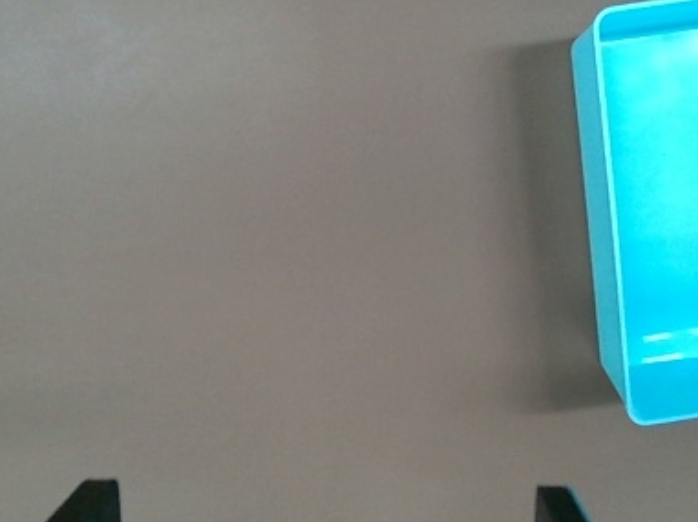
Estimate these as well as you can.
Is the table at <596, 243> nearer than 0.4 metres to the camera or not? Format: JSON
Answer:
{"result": false}
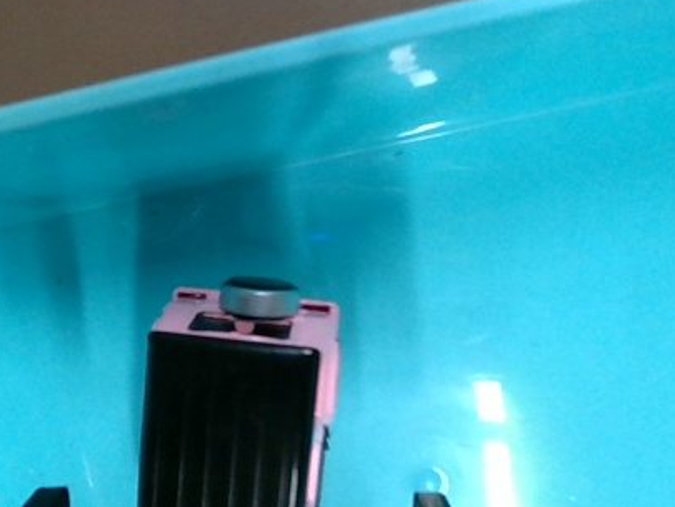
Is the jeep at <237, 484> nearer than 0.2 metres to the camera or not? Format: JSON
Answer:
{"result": true}
